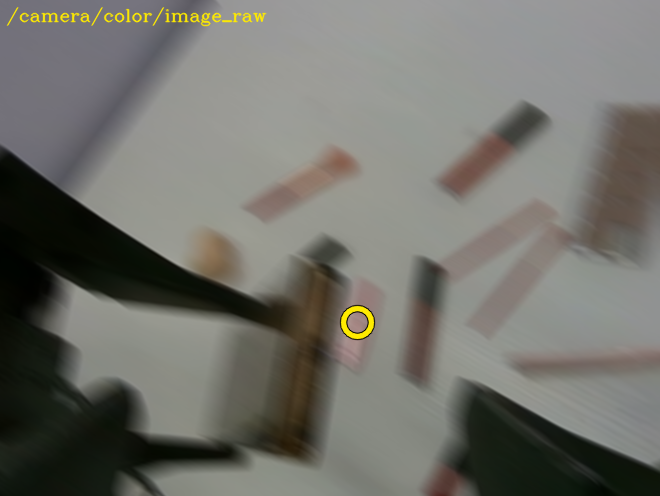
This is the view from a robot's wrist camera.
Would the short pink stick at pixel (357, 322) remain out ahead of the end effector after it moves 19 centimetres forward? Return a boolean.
True
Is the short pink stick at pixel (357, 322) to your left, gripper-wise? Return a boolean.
False
